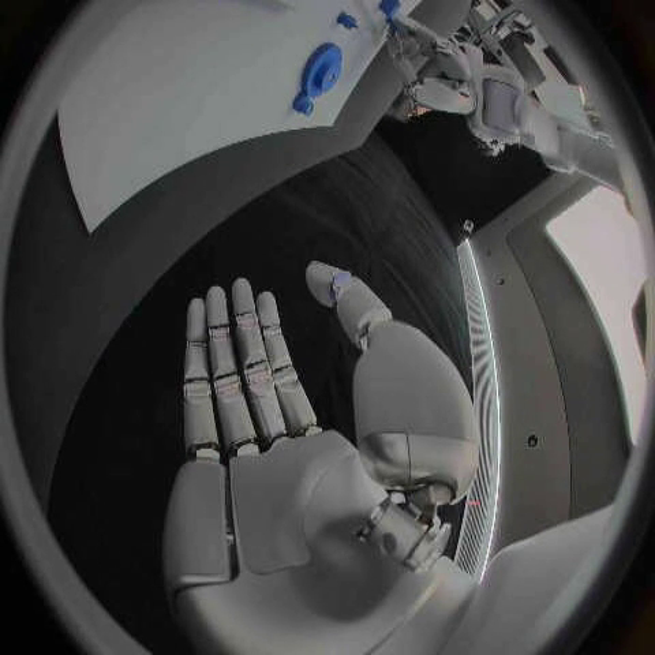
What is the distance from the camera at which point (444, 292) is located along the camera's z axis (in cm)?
148.3

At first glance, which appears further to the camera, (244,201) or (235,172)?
(244,201)

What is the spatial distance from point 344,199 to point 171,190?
1.065m

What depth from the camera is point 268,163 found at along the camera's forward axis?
0.232m

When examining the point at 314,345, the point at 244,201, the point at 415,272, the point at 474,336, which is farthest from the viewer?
the point at 474,336

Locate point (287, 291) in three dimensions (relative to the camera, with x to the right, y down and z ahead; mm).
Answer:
(-126, -104, 654)

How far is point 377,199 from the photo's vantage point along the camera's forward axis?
1233mm

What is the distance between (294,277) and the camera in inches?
26.95

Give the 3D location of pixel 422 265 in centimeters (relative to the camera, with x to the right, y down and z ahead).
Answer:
(81.6, -40.6, 134.8)

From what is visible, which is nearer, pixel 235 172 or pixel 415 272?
pixel 235 172

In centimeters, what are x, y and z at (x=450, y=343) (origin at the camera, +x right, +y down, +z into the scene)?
(107.0, 10.6, 131.7)

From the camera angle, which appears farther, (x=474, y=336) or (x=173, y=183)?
(x=474, y=336)

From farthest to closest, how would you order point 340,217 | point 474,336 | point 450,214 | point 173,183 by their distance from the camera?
point 450,214 → point 474,336 → point 340,217 → point 173,183

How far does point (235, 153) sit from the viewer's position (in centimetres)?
15.9

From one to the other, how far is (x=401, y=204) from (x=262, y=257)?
1.472m

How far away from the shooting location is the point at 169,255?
0.169 meters

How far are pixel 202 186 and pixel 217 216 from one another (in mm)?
66

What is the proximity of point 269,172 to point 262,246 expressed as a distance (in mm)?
414

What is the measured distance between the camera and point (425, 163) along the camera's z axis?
75.05 inches

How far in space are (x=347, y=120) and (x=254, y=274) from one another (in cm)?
46.9

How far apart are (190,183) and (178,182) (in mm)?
17

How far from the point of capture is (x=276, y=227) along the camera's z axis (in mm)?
701

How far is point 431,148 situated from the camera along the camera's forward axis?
1.726 m
